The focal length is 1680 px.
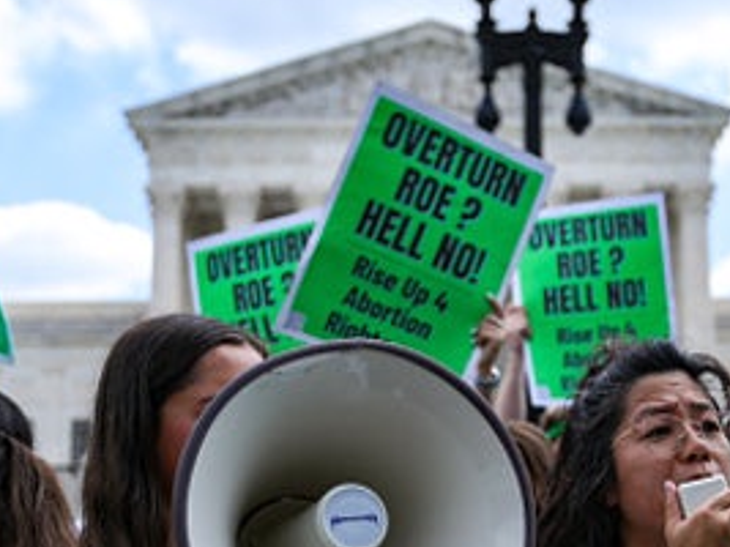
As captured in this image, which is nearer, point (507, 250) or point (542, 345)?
point (507, 250)

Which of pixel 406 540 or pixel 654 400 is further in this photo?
pixel 654 400

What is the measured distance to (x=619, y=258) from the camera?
7.35 meters

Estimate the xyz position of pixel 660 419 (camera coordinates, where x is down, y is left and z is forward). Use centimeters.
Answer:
(22, -45, 253)

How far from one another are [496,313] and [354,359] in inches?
163

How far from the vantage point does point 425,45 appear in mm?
55147

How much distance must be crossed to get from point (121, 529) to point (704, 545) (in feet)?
2.46

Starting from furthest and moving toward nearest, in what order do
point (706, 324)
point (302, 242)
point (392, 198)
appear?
point (706, 324), point (302, 242), point (392, 198)

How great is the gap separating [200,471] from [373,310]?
162 inches

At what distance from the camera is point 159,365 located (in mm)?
2234

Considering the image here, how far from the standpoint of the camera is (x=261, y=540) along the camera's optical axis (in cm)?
186

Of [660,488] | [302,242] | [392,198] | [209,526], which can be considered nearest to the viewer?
[209,526]

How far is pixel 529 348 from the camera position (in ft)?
25.0

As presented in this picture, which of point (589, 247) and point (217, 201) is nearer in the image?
point (589, 247)

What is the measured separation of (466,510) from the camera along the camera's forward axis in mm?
1907

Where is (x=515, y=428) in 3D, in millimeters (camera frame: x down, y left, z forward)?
(427, -415, 4612)

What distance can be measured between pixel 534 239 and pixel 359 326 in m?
2.04

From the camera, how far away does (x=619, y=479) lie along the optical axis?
2555mm

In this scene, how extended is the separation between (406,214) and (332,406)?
417 cm

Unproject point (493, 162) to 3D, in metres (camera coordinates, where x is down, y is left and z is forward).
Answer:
(-0.40, -0.47, 6.10)

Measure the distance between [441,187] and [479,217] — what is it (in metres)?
0.18

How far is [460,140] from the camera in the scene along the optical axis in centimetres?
610

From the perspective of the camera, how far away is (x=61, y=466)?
49.7m
